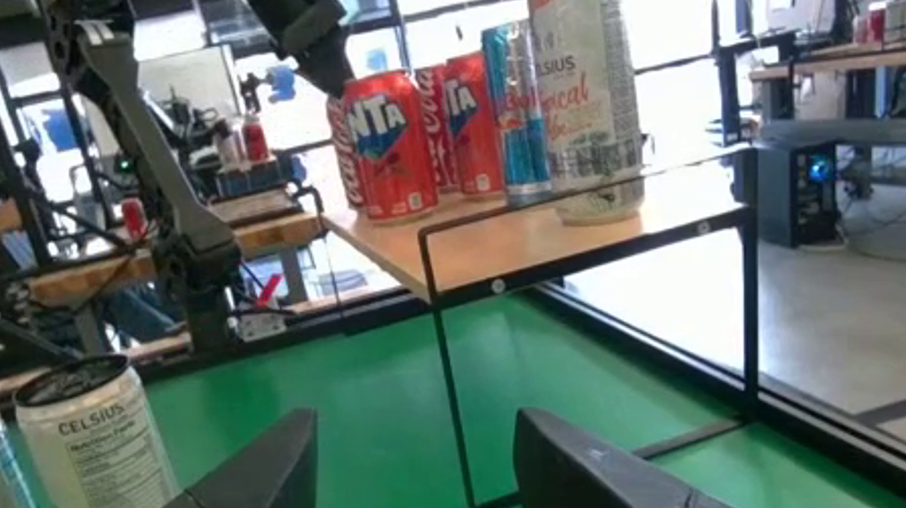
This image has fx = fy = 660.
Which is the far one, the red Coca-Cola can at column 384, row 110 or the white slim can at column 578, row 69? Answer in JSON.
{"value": "red Coca-Cola can"}

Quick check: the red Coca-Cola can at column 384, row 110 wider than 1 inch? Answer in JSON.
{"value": true}

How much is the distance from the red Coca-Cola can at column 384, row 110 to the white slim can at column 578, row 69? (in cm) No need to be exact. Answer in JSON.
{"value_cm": 18}

